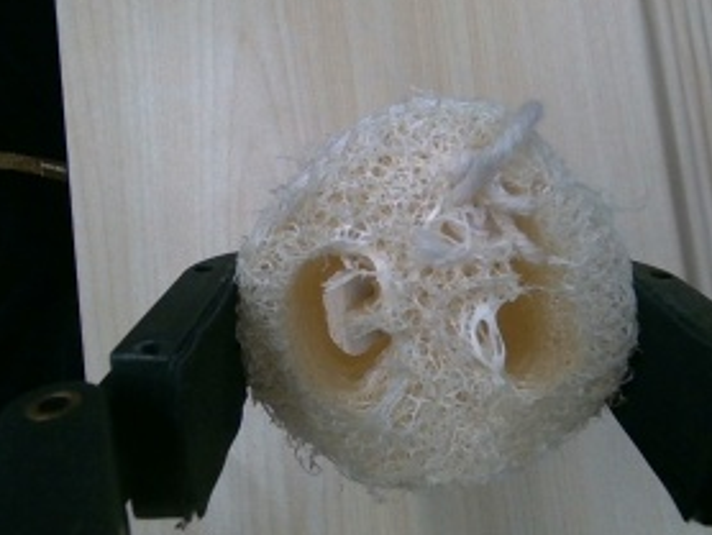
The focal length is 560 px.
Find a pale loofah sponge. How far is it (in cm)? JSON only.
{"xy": [439, 321], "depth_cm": 7.1}
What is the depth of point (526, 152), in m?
0.073
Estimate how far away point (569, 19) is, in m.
0.194
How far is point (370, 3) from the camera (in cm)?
19.9
